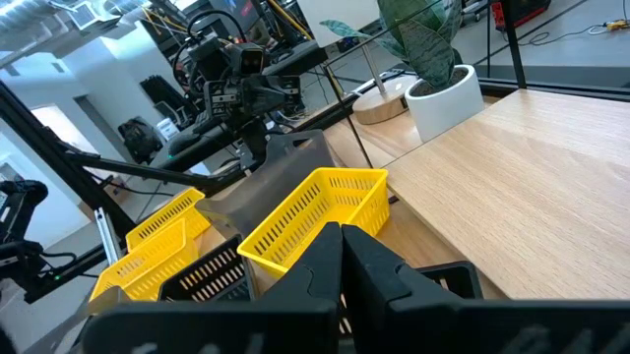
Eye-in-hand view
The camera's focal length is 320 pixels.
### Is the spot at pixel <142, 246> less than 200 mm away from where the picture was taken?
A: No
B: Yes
A

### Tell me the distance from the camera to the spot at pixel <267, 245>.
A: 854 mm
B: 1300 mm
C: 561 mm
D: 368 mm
D

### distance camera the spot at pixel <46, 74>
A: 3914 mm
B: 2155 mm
A

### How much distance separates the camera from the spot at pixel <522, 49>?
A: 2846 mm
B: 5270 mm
A

